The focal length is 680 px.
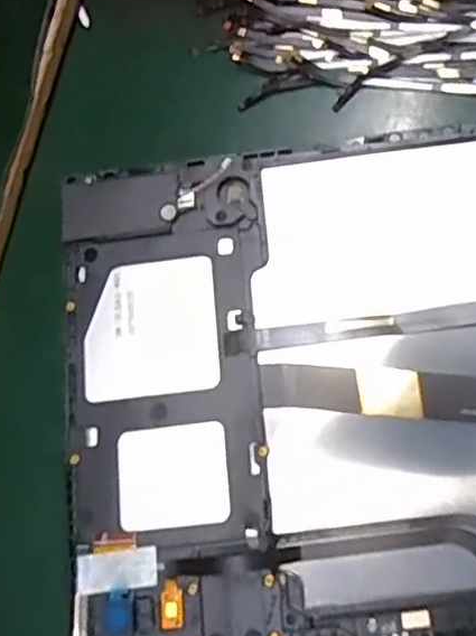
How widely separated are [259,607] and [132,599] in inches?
1.37

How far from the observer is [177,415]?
210 mm

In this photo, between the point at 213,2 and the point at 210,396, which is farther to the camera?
the point at 213,2

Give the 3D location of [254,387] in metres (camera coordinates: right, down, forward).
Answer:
(0.006, 0.020, 0.208)

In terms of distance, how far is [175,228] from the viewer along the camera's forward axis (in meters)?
0.220

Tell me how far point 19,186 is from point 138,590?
7.15 inches

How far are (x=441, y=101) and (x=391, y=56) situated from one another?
0.101ft

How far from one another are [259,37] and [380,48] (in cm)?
5.6

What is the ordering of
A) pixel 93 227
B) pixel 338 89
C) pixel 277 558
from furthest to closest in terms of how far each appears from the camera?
pixel 338 89 > pixel 93 227 > pixel 277 558

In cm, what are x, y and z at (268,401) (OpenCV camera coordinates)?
(0.9, 2.4, 20.6)

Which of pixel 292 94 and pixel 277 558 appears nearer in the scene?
pixel 277 558

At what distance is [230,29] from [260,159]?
12.3cm

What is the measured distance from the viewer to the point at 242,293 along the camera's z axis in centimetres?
21.4

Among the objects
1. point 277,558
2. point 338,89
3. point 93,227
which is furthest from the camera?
point 338,89

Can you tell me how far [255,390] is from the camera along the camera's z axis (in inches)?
8.17

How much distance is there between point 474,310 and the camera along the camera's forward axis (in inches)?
7.91

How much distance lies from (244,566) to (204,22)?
239mm

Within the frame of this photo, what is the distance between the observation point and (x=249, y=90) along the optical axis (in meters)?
0.302

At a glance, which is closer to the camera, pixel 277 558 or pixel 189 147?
pixel 277 558

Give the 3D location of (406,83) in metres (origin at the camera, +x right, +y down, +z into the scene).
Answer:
(0.074, -0.104, 0.289)

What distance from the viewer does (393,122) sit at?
29.0 cm

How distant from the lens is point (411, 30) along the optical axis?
291 millimetres

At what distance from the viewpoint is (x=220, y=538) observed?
0.200 m
